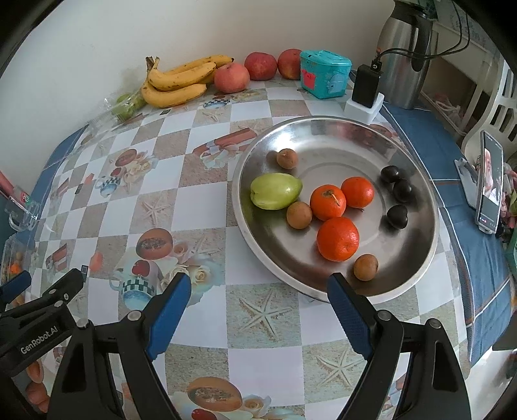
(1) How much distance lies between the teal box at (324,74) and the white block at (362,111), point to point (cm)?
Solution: 9.4 cm.
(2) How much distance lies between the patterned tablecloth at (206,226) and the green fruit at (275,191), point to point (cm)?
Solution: 8.4 cm.
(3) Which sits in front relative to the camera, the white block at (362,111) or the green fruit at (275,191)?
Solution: The green fruit.
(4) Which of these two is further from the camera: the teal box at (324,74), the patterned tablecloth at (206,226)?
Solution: The teal box.
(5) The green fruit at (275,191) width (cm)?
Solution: 5.0 cm.
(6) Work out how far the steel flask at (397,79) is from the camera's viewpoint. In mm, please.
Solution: 264 mm.
